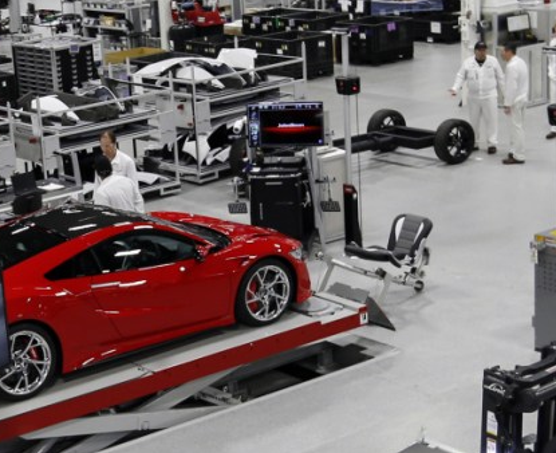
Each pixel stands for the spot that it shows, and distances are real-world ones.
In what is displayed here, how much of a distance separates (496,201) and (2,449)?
8.35 m

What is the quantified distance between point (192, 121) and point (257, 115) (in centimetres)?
213

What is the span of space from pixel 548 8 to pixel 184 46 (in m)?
7.86

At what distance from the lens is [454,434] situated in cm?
986

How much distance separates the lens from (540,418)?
6534 mm

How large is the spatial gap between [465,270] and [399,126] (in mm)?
5750

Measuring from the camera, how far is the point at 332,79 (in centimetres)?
2653

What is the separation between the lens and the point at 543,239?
1073cm

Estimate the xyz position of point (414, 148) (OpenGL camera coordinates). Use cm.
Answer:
(188, 107, -1902)

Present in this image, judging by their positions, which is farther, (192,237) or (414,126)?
(414,126)

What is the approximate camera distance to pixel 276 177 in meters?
13.9

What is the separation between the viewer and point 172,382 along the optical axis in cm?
1039

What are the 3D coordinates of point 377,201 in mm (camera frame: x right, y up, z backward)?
(1196, 294, -16618)

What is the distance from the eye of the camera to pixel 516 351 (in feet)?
37.6

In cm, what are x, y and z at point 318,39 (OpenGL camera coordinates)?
(74, 349, -2586)

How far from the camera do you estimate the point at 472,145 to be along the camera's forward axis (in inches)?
738

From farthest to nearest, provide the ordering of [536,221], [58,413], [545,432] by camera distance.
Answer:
[536,221]
[58,413]
[545,432]

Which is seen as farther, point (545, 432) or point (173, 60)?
point (173, 60)

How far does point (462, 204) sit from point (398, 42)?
11.7m

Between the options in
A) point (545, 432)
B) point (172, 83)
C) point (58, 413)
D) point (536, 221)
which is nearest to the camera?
point (545, 432)

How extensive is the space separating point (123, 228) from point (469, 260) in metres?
4.77

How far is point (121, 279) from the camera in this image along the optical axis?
10.4m

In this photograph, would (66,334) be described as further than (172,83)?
No
